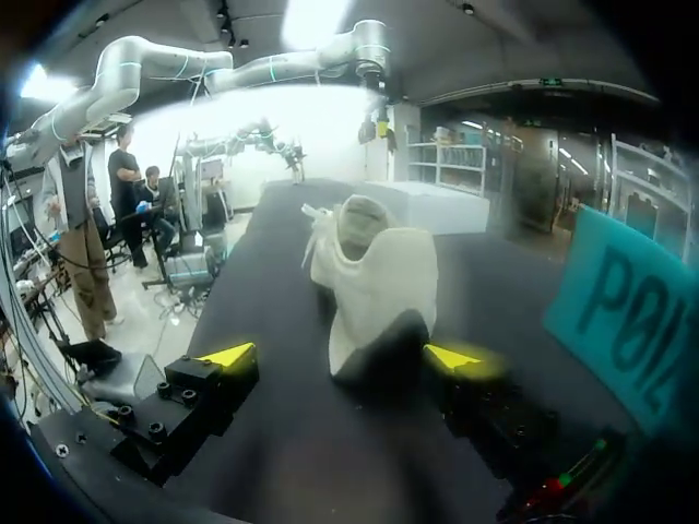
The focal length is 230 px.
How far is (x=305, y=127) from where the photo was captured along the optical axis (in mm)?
3844

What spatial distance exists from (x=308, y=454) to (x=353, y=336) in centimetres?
9.1

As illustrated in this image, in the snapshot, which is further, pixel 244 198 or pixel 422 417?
pixel 244 198

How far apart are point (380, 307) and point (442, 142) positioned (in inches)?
175.81

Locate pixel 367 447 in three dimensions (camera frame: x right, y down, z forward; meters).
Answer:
(0.017, 0.120, 0.116)

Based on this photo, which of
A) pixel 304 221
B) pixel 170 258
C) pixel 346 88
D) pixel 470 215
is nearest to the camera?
pixel 470 215

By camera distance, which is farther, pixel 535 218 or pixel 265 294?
pixel 535 218

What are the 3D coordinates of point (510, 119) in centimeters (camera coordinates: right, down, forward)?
(278.3, -240.7, 246.7)

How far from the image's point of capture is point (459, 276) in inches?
13.17

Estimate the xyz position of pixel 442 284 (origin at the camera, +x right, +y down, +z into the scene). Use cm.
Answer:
(14.7, 2.8, 31.4)

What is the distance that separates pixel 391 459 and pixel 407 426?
2.9cm

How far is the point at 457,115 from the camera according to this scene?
3729 mm

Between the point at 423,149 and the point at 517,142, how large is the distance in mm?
2287

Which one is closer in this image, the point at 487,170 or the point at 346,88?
the point at 487,170

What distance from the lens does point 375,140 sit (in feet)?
14.186

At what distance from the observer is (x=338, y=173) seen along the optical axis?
4406mm

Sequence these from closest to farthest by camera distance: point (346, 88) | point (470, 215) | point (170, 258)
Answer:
point (470, 215) → point (170, 258) → point (346, 88)

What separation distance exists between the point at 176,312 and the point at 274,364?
1719 millimetres

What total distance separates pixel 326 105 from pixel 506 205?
3752 mm

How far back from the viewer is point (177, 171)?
155.9 centimetres

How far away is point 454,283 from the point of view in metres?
0.316

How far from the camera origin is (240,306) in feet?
0.876

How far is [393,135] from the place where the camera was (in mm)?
4316
